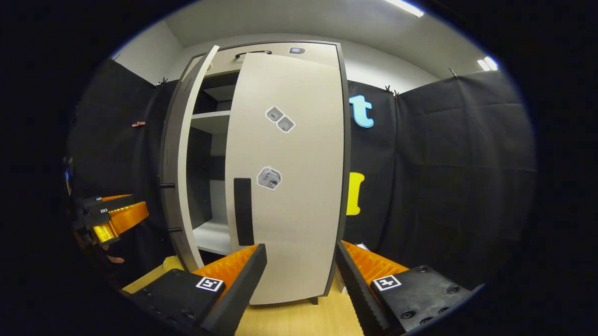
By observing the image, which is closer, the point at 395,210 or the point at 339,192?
the point at 339,192

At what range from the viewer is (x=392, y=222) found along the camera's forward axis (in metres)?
1.060

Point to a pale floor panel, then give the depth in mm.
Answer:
(210, 237), 432 mm

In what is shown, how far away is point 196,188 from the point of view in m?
0.515

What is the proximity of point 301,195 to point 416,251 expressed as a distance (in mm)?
1123

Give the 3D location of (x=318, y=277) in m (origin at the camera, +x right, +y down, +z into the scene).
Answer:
(0.057, 0.363, 0.362)

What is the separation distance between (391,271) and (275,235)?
0.985 feet

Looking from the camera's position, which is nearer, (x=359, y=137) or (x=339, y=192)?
(x=339, y=192)

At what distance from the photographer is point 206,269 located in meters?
0.077

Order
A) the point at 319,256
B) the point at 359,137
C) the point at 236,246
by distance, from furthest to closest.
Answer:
the point at 359,137, the point at 319,256, the point at 236,246

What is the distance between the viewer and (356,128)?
1.028 metres

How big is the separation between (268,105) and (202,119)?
0.252 metres

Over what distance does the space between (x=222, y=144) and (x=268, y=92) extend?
40.7cm

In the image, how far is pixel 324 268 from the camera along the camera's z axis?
363 mm

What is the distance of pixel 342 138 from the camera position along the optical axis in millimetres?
360

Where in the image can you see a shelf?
(210, 121)

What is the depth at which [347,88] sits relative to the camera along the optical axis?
36.4 cm

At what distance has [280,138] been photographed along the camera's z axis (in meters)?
0.323

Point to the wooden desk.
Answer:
(298,323)

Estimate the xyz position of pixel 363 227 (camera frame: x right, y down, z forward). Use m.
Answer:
(0.499, 0.513, 1.081)

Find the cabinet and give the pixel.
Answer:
(278,48)
